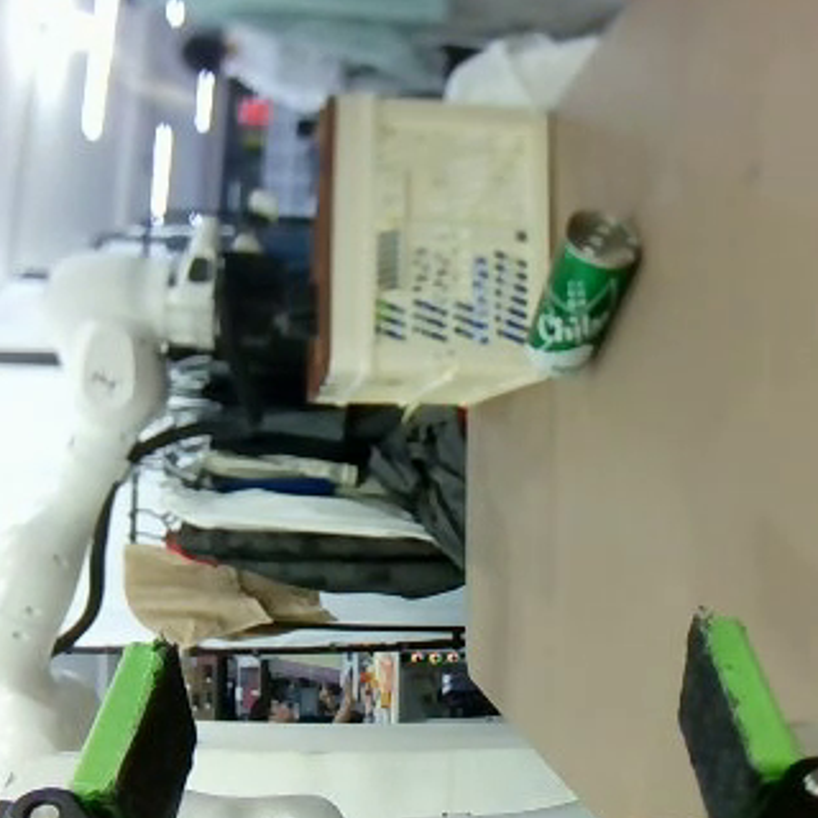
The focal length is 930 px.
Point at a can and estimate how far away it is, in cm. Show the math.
Location: (596, 262)
Edges: (547, 282), (617, 307)
Span in the image = sqrt((617 - 547)^2 + (307 - 282)^2) = 74 px
True span ≈ 5.3 cm
Distance from the camera = focal length * true span / span in the image = 930 * 5.3 / 74 = 66.6 cm
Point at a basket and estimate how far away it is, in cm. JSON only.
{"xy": [438, 200], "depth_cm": 81.1}
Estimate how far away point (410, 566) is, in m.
2.04
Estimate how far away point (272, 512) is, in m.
2.04
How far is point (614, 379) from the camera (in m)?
0.67
